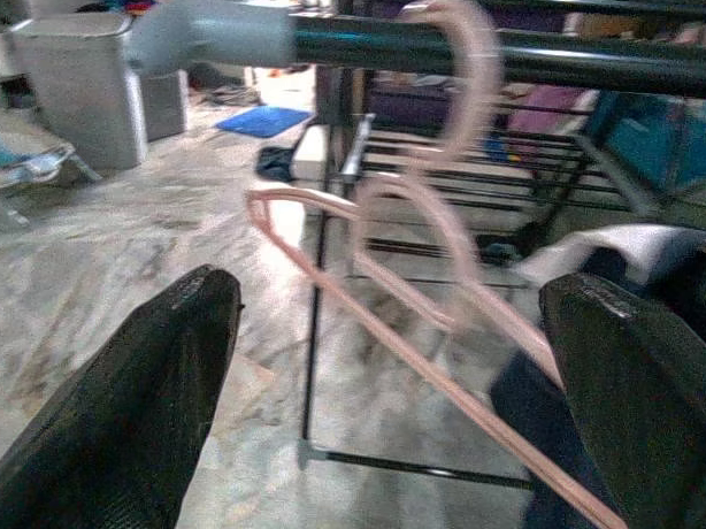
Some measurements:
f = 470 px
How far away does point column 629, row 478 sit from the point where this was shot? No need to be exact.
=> 8cm
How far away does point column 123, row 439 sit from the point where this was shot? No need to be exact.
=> 6cm
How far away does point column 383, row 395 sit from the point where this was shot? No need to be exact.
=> 103cm
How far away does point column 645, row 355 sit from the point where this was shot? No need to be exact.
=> 7cm
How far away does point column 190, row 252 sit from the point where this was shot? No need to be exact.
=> 142cm
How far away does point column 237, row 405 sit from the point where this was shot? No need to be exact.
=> 98cm
